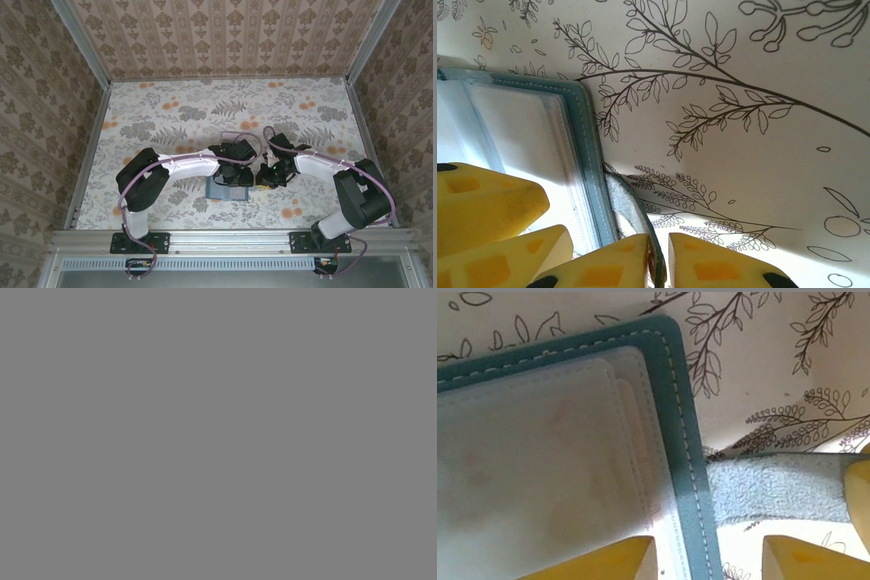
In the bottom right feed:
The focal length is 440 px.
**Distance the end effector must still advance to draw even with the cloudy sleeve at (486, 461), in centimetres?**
0.7 cm

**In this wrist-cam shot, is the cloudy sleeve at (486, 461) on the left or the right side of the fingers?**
Left

